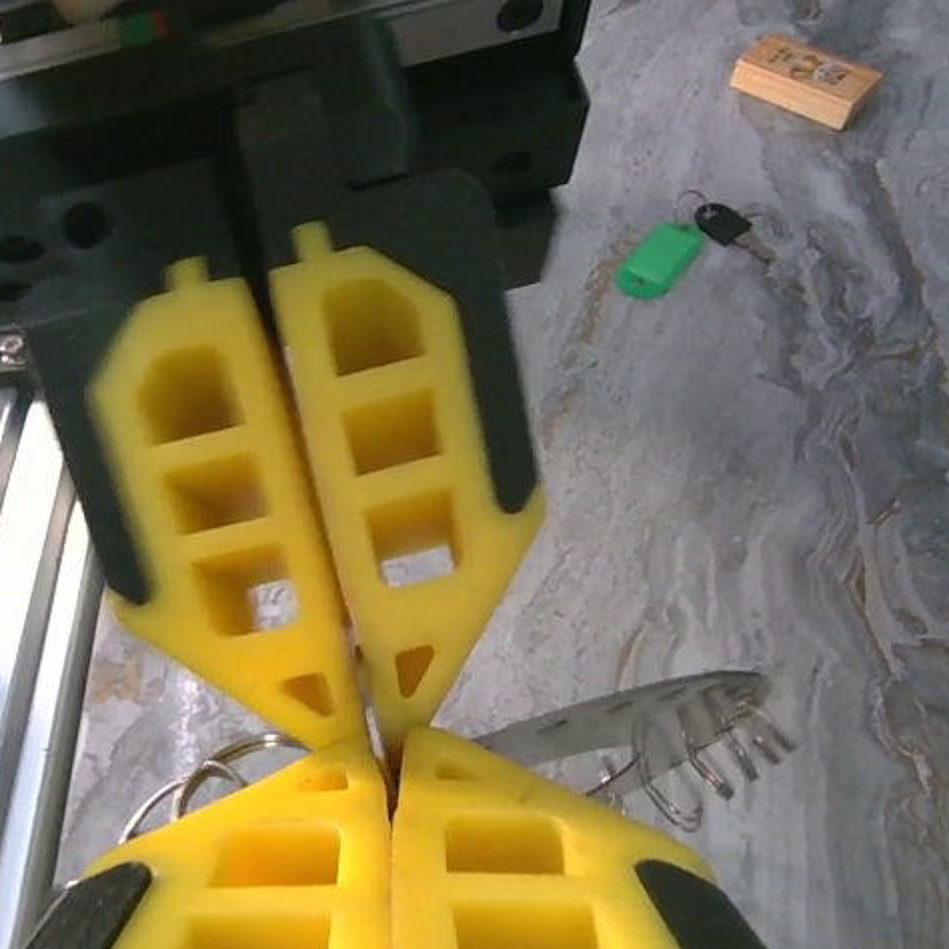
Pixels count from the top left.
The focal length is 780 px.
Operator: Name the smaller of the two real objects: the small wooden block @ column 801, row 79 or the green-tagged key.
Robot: green-tagged key
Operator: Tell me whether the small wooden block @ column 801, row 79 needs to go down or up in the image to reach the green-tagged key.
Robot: down
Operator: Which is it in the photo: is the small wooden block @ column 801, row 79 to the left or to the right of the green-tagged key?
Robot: right
